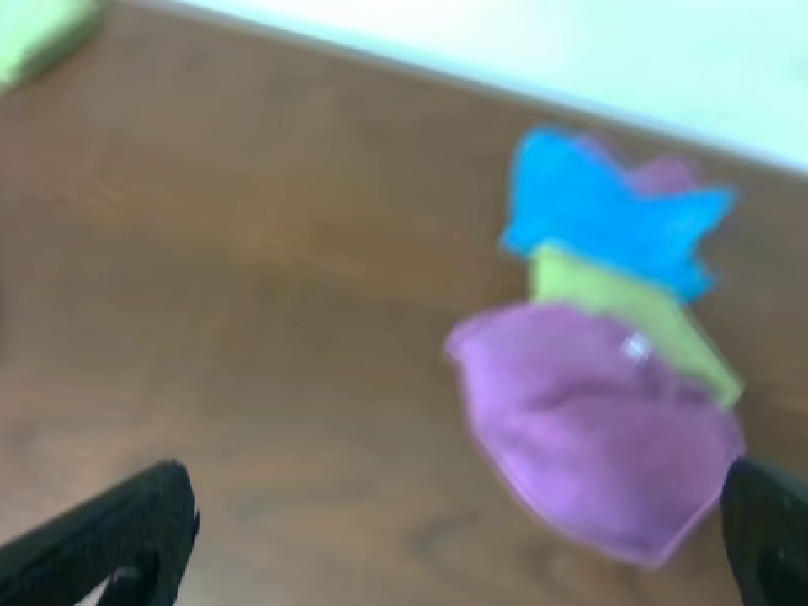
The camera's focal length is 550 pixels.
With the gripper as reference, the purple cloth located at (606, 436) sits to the right.
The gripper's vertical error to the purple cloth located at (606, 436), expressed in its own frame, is 22.4 cm down.
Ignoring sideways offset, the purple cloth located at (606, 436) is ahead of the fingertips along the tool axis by 30.0 cm.
